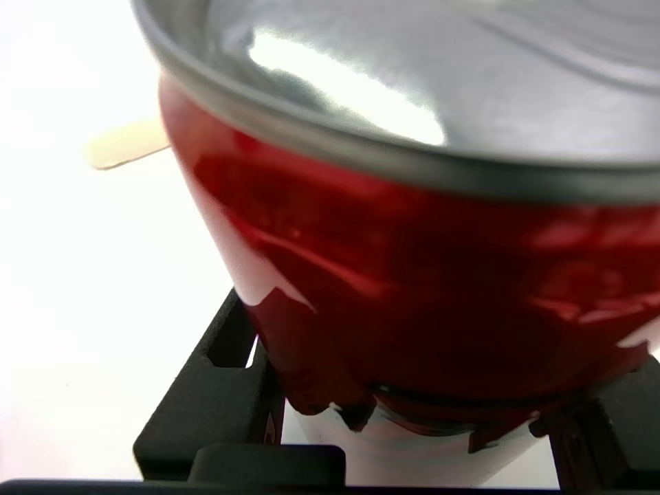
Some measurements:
**Need the closer of the spot at pixel (x=56, y=269) and the spot at pixel (x=144, y=416) to the camera.
A) the spot at pixel (x=56, y=269)
B) the spot at pixel (x=144, y=416)**
B

**What distance is the spot at pixel (x=202, y=300) from the camera at?
A) 212 mm
B) 142 mm**
A

**Work out how far the spot at pixel (x=543, y=463) is from the camera's viewpoint.
A) 71 mm
B) 149 mm
C) 315 mm**
B

**How far away does the spot at pixel (x=119, y=343) sit from the point where this was shot?
A) 447 mm
B) 203 mm**
B

**Would you say the spot at pixel (x=16, y=31) is behind the spot at pixel (x=77, y=377), depth-wise, from the camera's view?
A) Yes
B) No**
A

**How far would I have to move to get from the spot at pixel (x=543, y=463) to the spot at pixel (x=119, y=343) in a straight line?
A) 91 mm
B) 352 mm
C) 179 mm
D) 46 mm**
C

